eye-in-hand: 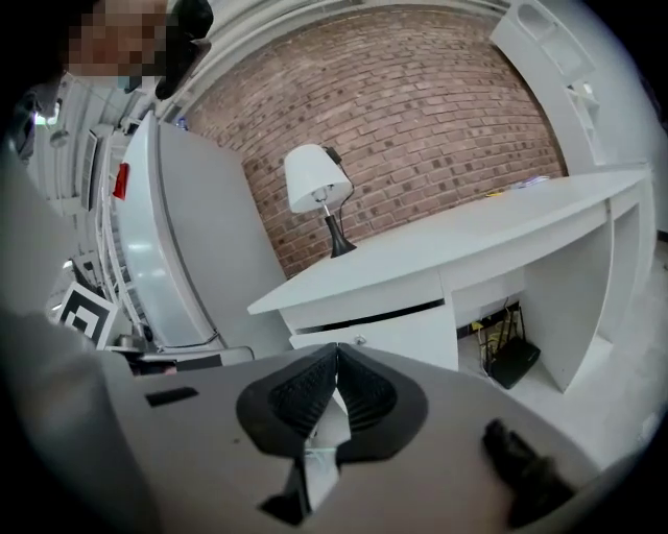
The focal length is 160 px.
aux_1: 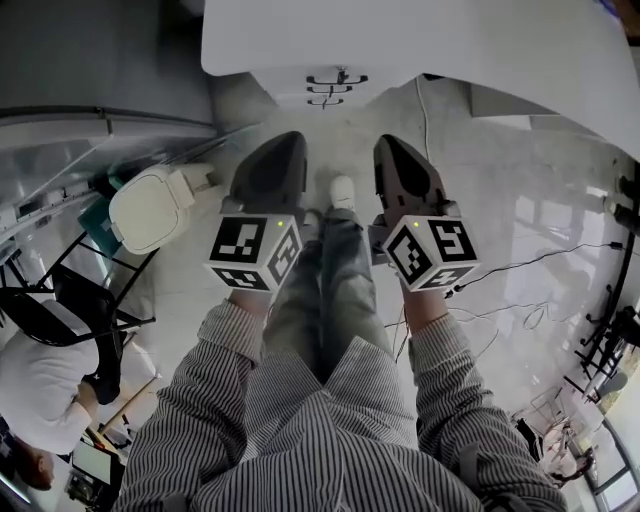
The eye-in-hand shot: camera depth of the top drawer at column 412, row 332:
235 mm
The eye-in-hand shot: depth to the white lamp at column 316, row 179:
410 mm
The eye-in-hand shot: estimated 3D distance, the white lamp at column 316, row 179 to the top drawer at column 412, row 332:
430 mm
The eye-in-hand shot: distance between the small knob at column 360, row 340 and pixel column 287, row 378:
218 mm
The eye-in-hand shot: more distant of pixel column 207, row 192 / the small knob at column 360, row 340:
pixel column 207, row 192
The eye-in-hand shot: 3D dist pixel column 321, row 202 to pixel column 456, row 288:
464 mm
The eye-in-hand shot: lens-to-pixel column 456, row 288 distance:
218 mm
